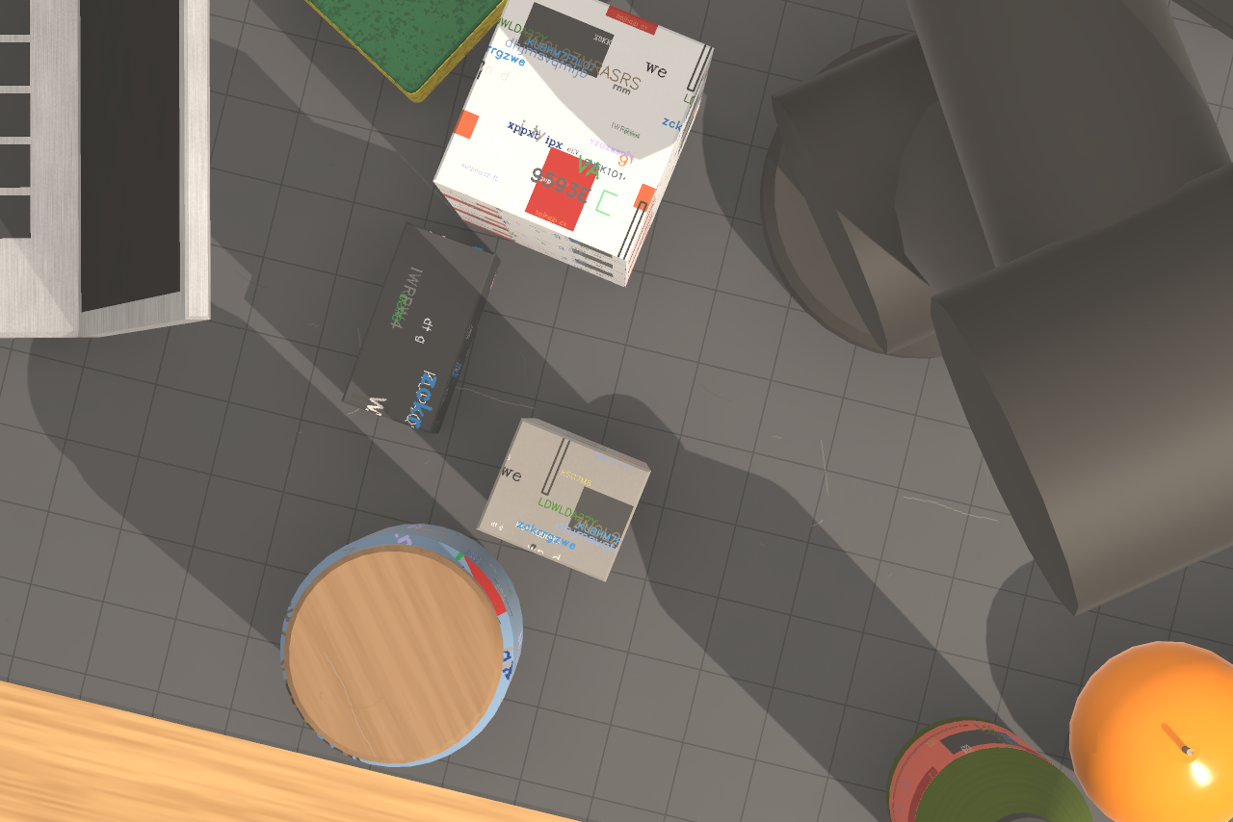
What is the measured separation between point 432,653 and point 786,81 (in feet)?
0.898

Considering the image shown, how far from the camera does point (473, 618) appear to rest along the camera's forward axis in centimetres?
104.2

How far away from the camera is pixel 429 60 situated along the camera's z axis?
113.2 centimetres

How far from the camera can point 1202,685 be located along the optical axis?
1.112 m

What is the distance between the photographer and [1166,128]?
2.700ft

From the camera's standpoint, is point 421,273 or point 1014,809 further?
point 421,273

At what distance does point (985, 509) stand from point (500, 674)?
225mm

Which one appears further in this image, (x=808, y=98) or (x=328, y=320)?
(x=328, y=320)

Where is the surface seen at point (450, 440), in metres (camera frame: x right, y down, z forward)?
(-0.063, 0.011, 1.172)

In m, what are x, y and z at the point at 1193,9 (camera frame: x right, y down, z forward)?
(0.215, -0.150, 1.164)

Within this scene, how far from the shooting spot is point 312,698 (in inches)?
41.02

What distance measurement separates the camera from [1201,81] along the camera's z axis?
1173 mm

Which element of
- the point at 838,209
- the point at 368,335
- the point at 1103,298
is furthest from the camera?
the point at 368,335

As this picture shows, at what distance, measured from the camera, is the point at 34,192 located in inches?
45.70

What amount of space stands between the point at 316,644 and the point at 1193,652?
0.320 m

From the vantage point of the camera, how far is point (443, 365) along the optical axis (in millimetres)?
1121

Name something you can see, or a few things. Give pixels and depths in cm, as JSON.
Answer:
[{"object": "box", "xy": [574, 131], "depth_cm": 97.6}]

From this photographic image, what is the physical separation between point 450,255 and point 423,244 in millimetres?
11
